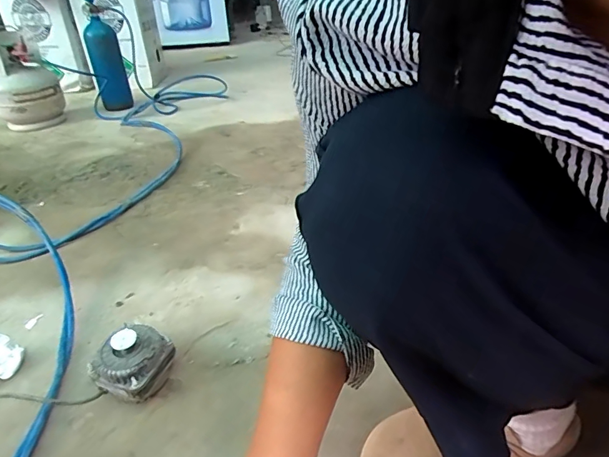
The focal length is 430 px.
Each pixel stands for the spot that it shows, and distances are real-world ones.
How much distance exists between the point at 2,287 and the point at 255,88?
120.9 cm

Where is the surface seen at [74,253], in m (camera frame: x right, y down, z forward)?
(-0.411, 0.045, 0.758)

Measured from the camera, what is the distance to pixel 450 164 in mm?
161

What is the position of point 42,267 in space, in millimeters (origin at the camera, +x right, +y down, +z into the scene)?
(-464, 70, 751)

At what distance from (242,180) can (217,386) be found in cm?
52.1

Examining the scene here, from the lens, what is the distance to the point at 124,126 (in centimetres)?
127.6

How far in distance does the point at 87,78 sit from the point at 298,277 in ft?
5.659

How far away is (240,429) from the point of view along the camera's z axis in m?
0.498

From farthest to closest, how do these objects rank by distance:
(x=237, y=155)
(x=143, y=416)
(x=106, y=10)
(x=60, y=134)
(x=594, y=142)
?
(x=106, y=10) → (x=60, y=134) → (x=237, y=155) → (x=143, y=416) → (x=594, y=142)

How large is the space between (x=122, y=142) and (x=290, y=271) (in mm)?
999

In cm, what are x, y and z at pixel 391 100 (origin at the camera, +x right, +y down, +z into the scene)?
(3.8, -5.5, 18.5)

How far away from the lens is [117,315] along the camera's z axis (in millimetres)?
650

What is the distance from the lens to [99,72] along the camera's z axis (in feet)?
4.607

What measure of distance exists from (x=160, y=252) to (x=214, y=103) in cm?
87.8

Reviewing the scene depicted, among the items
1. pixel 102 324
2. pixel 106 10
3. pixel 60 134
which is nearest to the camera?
pixel 102 324

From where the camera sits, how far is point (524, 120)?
0.131 m

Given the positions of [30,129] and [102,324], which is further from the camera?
[30,129]

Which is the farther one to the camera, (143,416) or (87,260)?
(87,260)

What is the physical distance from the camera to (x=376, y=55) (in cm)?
19.4

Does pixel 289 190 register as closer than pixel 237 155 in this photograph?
Yes

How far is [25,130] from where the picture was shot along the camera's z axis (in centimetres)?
135.3

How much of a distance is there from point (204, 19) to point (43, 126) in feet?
4.484

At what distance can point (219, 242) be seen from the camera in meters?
0.771
